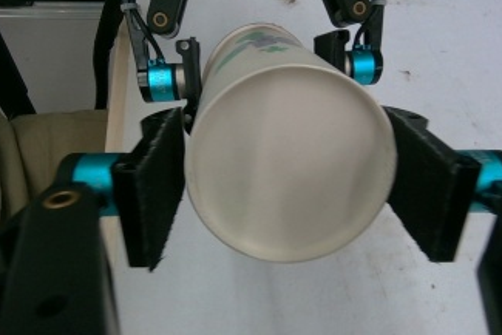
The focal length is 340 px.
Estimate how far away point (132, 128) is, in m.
0.27
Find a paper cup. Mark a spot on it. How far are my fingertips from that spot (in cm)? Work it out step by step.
Where the fingertips would meet: pixel (279, 169), depth ≈ 11.2 cm
Paper cup: pixel (291, 156), depth ≈ 8.7 cm
Forward = object depth − fingertip depth = 8.7 − 11.2 = -2.5 cm
Right of the fingertips ≈ 0.1 cm
Down from the fingertips ≈ -0.5 cm
Distance = √(forward² + right² + down²) = √((-2.5)² + 0.1² + (-0.5)²) = 2.6 cm
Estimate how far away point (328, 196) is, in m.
0.09
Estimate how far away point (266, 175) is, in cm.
8.9
